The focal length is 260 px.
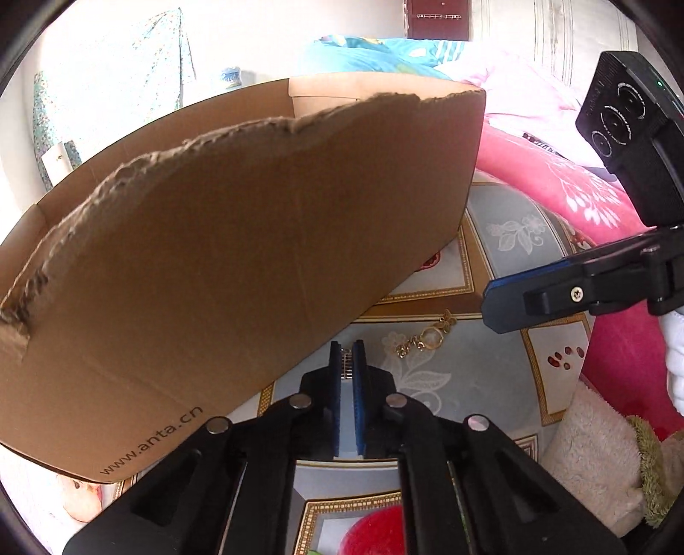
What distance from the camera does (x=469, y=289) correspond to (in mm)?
146

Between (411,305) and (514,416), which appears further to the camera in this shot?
(411,305)

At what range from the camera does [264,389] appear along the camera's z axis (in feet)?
0.368

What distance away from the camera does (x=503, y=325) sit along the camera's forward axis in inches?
3.17

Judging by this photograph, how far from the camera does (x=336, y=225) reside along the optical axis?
8.2cm

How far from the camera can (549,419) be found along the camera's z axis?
8.9cm

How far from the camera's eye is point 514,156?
24.7 centimetres

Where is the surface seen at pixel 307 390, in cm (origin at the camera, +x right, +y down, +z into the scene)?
(-1.2, 3.5, 8.4)

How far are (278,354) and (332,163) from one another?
7.5 cm

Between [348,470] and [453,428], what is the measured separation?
0.049 metres

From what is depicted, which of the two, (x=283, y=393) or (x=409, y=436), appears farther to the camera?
(x=283, y=393)

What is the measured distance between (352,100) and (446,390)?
21.1cm

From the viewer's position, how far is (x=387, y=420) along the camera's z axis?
7.1 centimetres

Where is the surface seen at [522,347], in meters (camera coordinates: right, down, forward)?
(0.100, 0.033, 0.118)

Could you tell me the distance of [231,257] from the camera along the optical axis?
0.062m

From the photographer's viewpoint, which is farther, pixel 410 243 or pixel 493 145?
pixel 493 145

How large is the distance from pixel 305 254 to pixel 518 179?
0.285 metres

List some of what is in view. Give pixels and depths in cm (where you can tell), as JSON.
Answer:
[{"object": "gold ring-and-butterfly trinket", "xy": [425, 337]}, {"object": "patterned cloth", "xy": [478, 376], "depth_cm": 11.1}, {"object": "cardboard box", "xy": [222, 265], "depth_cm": 6.1}, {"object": "white fluffy sleeve", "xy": [598, 461]}, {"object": "pink blanket", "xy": [555, 184], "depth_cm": 20.1}]
